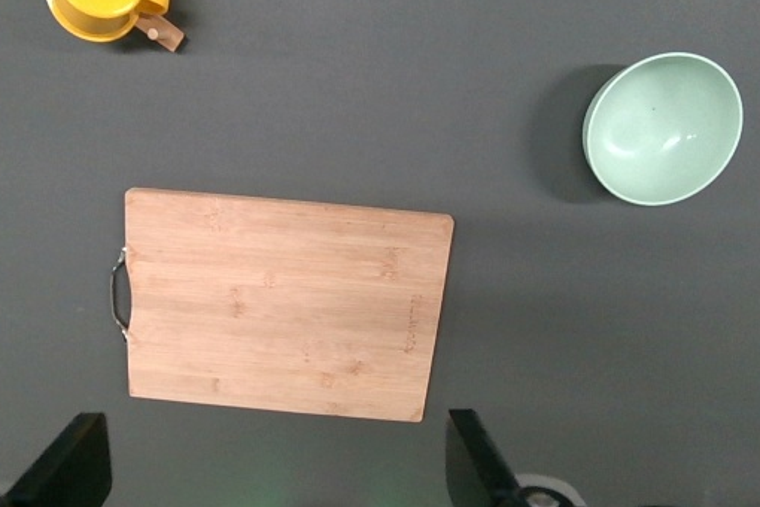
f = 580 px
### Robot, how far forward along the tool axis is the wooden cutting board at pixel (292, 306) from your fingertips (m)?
0.443

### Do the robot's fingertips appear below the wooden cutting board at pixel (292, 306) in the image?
yes

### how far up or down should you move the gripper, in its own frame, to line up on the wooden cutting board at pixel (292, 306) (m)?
0.058 down

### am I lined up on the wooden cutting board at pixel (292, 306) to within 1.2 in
no

